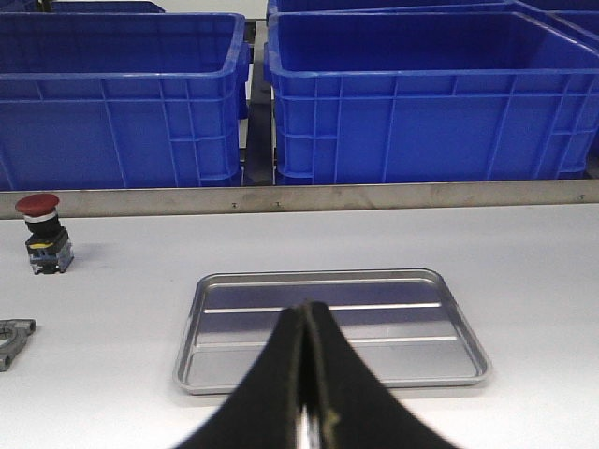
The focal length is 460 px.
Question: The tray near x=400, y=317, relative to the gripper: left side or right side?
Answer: right

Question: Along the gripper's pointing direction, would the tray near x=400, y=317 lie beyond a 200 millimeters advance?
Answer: Yes.

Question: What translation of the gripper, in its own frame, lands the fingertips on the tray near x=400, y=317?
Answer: Right 87 millimeters / down 159 millimeters / forward 254 millimeters.

